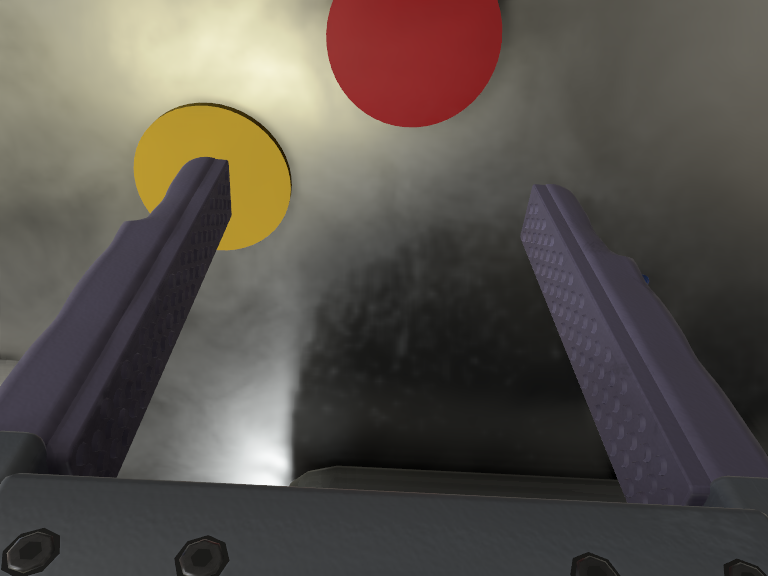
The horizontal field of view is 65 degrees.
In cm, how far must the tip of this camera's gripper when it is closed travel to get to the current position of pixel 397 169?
13.8

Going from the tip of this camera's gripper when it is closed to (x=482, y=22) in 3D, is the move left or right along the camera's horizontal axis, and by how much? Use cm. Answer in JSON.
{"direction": "right", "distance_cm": 4.3}

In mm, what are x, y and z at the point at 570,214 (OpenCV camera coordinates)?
(46, -18, 148)

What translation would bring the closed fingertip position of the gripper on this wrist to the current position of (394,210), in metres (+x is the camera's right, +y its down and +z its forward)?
(0.006, -0.016, 0.146)

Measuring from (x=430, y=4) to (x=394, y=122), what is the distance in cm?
5.2

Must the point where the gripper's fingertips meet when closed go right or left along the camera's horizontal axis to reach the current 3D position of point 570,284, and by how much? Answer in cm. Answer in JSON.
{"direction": "right", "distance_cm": 4.1}

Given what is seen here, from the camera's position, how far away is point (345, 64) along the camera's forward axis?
0.266 m

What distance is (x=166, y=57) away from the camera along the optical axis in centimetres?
27.0

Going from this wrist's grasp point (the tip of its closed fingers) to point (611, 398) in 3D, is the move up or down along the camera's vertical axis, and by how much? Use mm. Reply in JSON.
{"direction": "down", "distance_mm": 44}

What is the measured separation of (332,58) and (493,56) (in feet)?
0.231

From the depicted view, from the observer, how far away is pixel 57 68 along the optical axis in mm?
272

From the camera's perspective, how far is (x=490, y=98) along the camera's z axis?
282 millimetres

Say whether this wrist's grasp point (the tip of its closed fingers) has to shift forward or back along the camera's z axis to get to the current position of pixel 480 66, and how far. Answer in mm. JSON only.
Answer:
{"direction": "forward", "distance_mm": 100}

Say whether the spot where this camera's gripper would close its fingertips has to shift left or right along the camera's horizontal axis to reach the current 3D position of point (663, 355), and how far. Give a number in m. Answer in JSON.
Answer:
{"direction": "right", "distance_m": 0.049}

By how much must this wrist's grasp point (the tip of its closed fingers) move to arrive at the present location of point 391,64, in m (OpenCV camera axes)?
(0.004, -0.074, 0.099)

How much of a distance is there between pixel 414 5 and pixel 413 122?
50 mm

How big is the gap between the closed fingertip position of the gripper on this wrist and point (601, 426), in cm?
8.5

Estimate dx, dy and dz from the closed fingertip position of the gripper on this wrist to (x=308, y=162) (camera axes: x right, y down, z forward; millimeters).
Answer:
(-36, -37, 131)

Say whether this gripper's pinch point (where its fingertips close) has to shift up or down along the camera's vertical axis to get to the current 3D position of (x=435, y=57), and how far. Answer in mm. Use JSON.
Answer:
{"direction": "up", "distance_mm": 76}

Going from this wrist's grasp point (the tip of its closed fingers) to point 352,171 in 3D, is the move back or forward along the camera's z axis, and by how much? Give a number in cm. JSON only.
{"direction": "forward", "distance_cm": 13.4}
